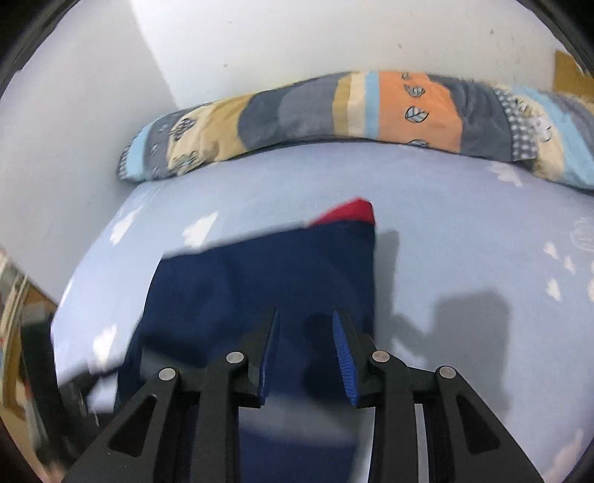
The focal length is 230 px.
What's the distance from my viewpoint to the long patchwork pillow at column 371, row 111? Tell me briefly.
Maybe 35.1 cm.

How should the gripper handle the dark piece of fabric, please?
Pinch a fold of it gently between the fingers and lift slowly, so that it doesn't pull the sheet underneath along with it.

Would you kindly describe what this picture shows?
A black two-fingered gripper is held over a dark navy piece of fabric with a bit of red at its corner, lying on a light blue patterned sheet with a colourful patchwork bolster along the far edge.

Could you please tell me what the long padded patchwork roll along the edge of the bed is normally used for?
It is normally used as a cushioned bumper or bolster along the edge of a bed.

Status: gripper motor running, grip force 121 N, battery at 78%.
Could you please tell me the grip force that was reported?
The reported grip force is 121 N.

